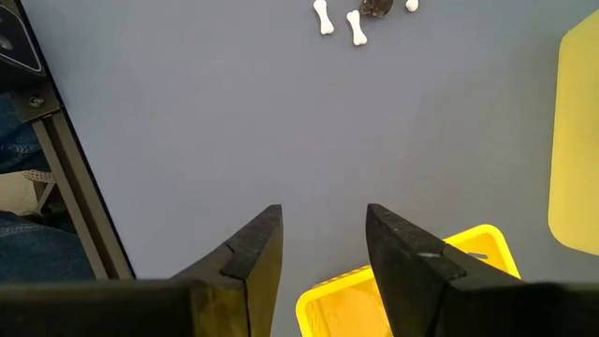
Operator: Measure the straight-line distance from the yellow bin @ (351, 311) to the spot at (194, 122). (Unit: metres) Leave out the unit.
Robot: 0.162
Operator: depth from camera for the yellow bin @ (351, 311)
(Unit: metres) Leave out the unit.
Robot: 0.198
Operator: Depth estimate for the spot at (226, 226), please. (Unit: metres) Leave out the unit.
Robot: 0.199
Operator: Next, the distance between the spot at (408, 306) and the spot at (433, 311). (Unit: metres) Leave out the unit.
Robot: 0.012
